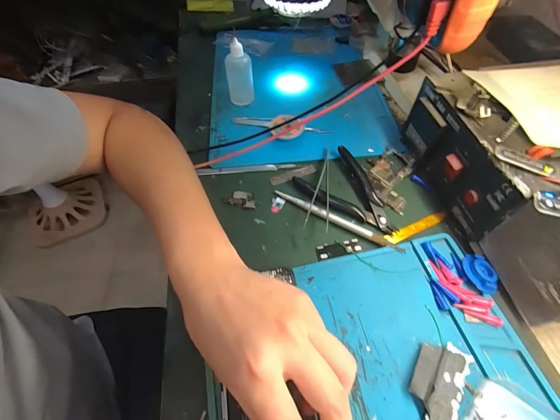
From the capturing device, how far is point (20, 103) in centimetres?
23.0

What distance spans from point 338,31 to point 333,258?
42.6 cm

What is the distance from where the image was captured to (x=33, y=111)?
23.5cm

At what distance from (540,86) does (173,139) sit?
1.169ft

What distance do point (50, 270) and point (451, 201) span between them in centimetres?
134.9

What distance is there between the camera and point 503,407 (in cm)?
20.2

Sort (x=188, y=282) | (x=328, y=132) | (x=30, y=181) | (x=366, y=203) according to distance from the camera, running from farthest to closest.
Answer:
(x=328, y=132), (x=366, y=203), (x=30, y=181), (x=188, y=282)

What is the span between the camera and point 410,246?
0.279 meters

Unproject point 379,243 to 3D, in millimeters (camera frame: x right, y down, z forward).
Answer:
(99, 33, 282)

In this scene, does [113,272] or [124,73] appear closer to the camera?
[124,73]

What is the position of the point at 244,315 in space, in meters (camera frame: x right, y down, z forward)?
(-0.021, 0.064, 0.174)

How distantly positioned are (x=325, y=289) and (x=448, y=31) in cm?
23.1

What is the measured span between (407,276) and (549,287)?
10.3cm

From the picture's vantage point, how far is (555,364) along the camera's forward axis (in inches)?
8.95

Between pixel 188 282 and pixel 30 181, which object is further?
pixel 30 181

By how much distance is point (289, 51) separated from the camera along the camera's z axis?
51.3 centimetres

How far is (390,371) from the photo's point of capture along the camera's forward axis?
221mm

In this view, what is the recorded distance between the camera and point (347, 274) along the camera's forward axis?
26.6cm

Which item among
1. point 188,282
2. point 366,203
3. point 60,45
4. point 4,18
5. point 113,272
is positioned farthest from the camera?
point 113,272

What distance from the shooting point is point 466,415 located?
7.92 inches

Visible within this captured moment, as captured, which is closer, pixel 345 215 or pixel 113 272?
pixel 345 215

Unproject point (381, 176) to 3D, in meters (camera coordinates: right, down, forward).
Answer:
(0.118, -0.038, 0.331)

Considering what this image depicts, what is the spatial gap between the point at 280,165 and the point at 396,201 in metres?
0.139
